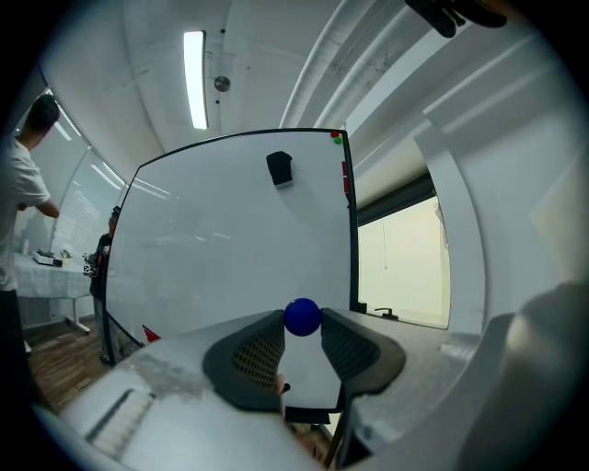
pixel (193, 158) range from camera (cm) ... 44.6
camera-to-pixel (250, 170) distance (cm) ... 39.8
pixel (236, 315) or pixel (410, 157) in front ... pixel (236, 315)
pixel (316, 190) ↔ pixel (410, 157) distance (cm) ... 60.8
pixel (316, 190) depth value (cm) ... 36.5
